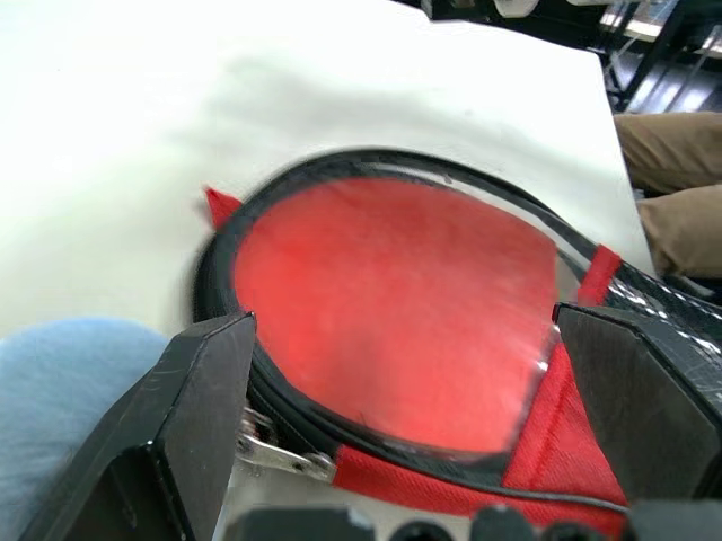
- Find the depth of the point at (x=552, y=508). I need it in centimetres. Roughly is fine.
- About 13 cm.
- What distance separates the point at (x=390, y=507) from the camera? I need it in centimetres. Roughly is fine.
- About 14 cm.
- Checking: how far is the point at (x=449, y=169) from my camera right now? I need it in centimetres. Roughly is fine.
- About 25 cm.
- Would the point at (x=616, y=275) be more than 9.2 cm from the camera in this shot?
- Yes.
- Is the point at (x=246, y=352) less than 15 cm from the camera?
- Yes.
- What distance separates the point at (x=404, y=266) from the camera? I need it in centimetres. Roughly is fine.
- About 20 cm.
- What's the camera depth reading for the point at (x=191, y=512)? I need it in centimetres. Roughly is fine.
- About 6 cm.
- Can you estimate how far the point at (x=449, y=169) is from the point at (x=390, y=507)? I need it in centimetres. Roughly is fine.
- About 18 cm.
